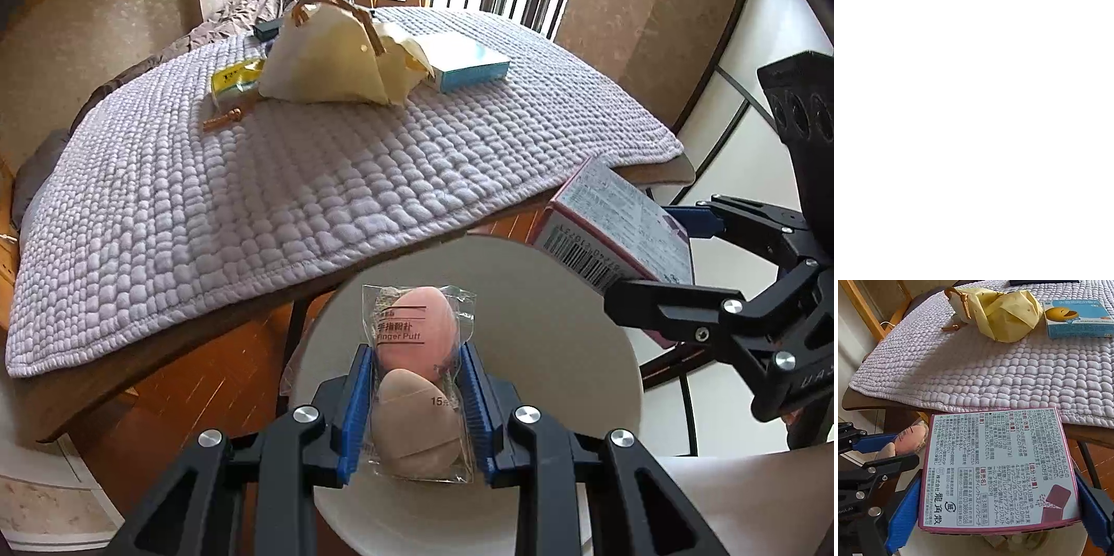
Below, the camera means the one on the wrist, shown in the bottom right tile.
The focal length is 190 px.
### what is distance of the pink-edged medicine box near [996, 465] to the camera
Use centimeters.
10.1 cm

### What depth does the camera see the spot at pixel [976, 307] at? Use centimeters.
18.4 cm

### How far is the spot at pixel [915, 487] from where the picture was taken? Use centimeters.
9.6 cm

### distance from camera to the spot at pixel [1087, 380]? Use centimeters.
15.7 cm

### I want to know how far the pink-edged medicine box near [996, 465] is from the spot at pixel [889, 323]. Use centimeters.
145.0 cm

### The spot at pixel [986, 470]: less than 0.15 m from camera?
yep

